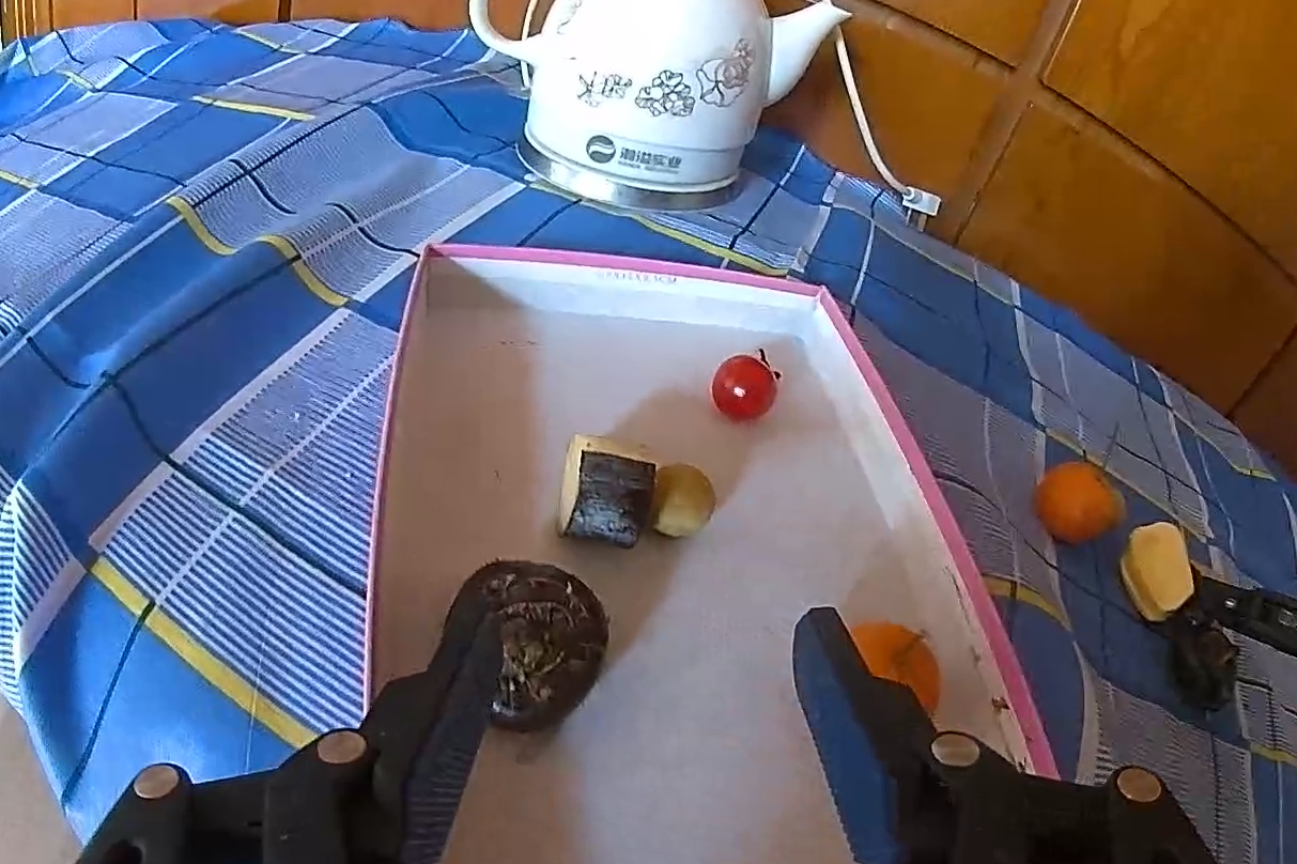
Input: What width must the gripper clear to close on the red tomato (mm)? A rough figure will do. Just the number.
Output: 26
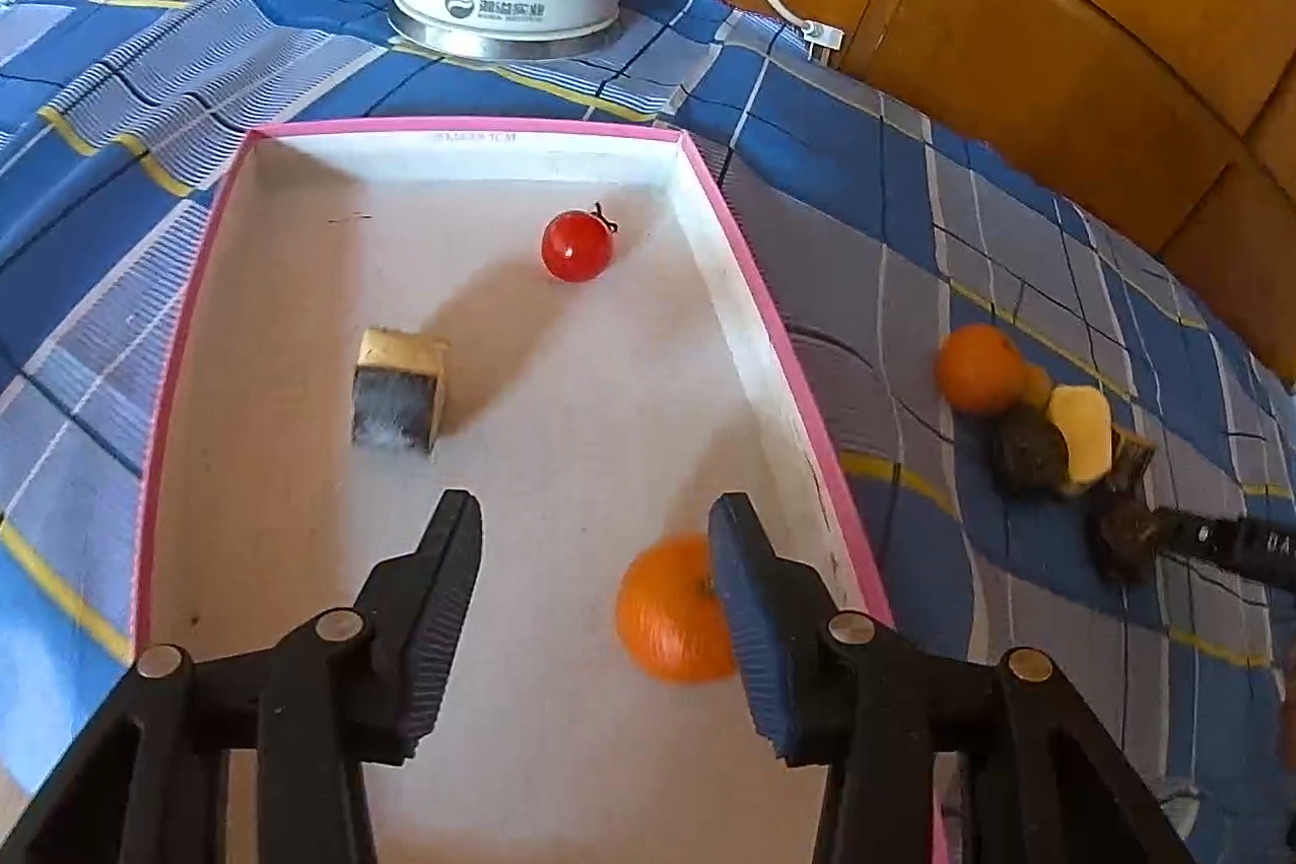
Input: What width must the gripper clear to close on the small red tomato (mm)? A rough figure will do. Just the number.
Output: 28
